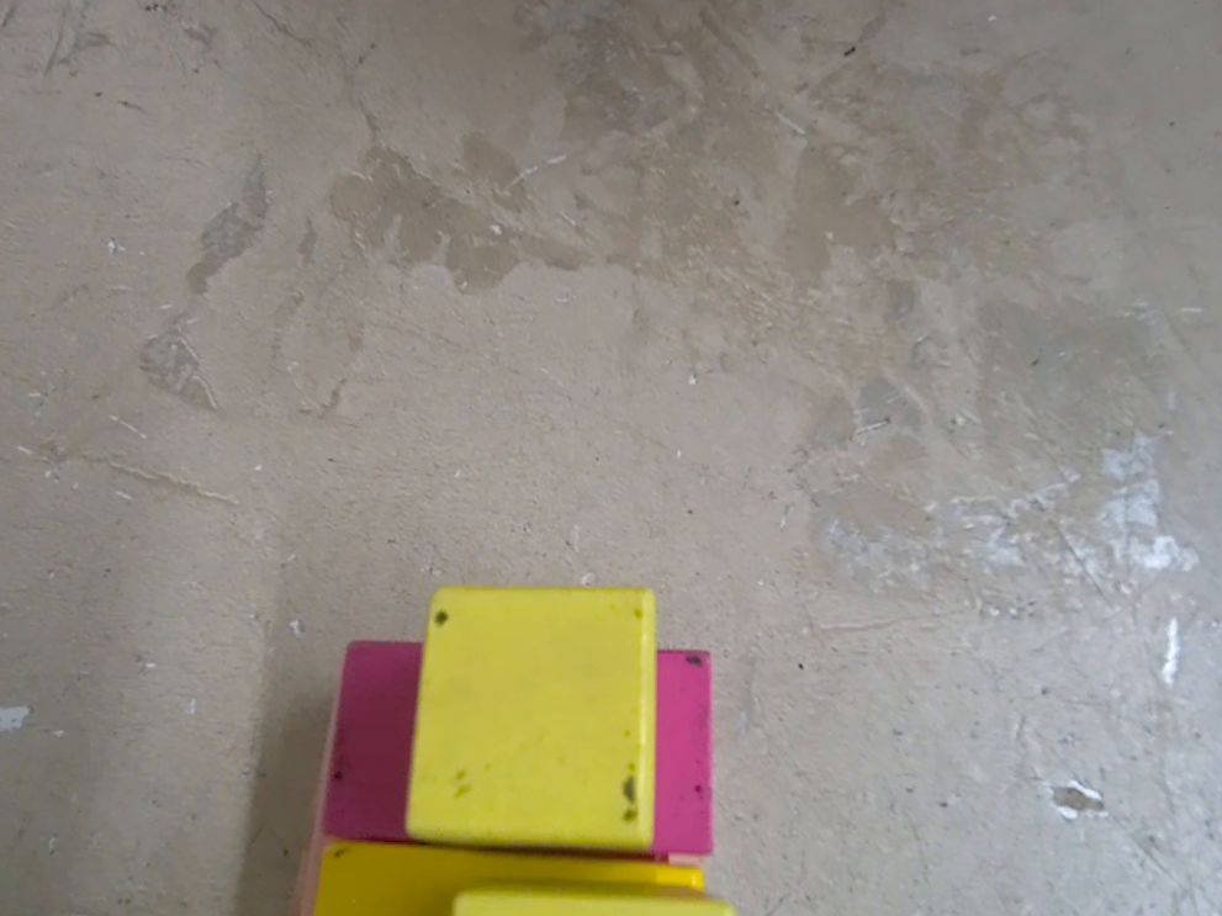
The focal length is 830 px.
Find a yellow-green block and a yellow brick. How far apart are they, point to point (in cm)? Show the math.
Yellow-green block: at (538, 668), depth ≈ 10.4 cm
Yellow brick: at (382, 905), depth ≈ 12.4 cm
Offset in the image plane ≈ 4.4 cm
Depth offset = 12.4 - 10.4 = 2.0 cm
Straight-line distance = sqrt(offset in the image plane^2 + depth offset^2) = sqrt(4.4^2 + 2.0^2) = 4.8 cm
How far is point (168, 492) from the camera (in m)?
0.202
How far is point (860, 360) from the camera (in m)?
0.196
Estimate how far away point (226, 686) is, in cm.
18.4
